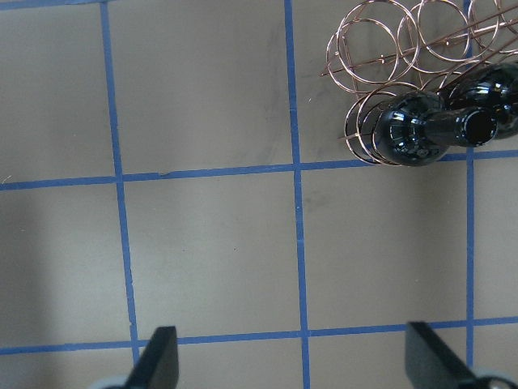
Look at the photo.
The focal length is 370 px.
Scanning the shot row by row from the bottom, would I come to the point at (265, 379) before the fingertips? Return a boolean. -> True
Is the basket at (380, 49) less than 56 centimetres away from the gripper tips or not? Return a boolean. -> True
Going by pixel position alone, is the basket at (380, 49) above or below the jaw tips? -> Above
